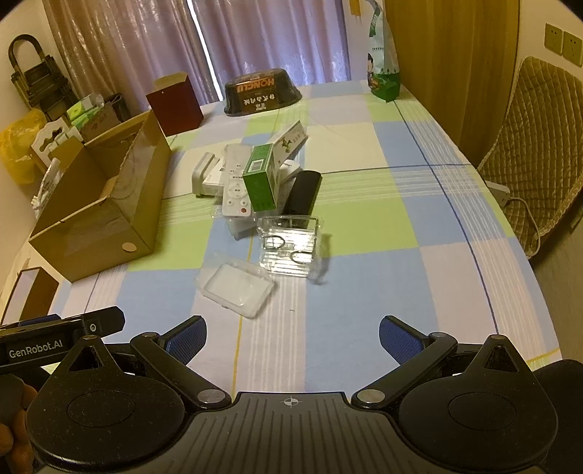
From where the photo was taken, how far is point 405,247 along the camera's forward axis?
1.079ft

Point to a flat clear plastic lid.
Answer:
(237, 288)

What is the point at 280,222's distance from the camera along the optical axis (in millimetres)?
343

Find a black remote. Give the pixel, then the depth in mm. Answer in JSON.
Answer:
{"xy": [302, 193], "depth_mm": 409}

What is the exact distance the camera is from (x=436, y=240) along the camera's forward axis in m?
0.325

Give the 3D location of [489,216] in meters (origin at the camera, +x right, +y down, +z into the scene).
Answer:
(0.299, -0.054, 0.328)

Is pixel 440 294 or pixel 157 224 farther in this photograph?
pixel 157 224

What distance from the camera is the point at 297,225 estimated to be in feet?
1.124

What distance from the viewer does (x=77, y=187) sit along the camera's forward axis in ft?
1.531

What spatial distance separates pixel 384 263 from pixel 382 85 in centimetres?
49.6

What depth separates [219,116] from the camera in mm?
678

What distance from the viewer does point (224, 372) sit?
0.273 m

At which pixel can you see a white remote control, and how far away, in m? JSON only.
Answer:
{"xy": [236, 186], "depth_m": 0.378}

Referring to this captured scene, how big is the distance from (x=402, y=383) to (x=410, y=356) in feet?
0.127

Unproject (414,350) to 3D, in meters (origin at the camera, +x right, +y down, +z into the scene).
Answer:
(0.047, 0.037, 0.092)

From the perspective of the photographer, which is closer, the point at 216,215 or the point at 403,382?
the point at 403,382

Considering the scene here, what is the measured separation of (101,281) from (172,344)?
40.6cm

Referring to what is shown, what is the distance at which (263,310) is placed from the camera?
0.311m

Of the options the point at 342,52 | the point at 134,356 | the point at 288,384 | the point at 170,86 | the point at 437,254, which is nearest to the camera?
the point at 134,356

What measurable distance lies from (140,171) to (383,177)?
416 millimetres
